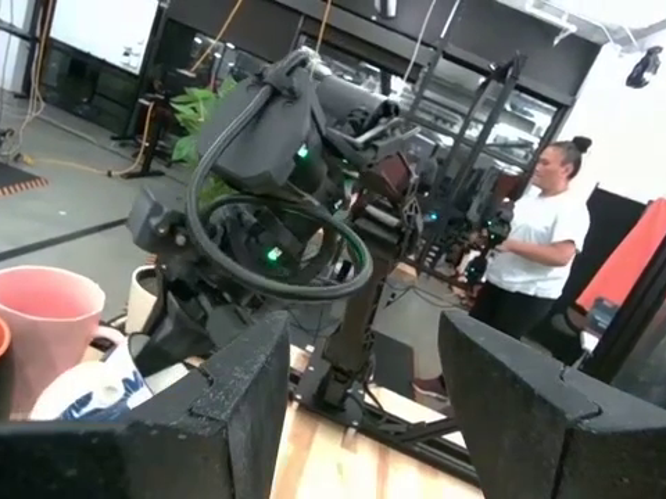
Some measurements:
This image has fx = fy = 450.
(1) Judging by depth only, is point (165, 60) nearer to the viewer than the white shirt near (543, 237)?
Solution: no
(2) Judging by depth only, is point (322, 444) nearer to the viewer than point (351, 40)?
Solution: yes
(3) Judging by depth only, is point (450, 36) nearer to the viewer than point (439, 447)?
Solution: no
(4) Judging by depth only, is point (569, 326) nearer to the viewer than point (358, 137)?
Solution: no
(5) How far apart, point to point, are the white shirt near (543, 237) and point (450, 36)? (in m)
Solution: approx. 3.24 meters
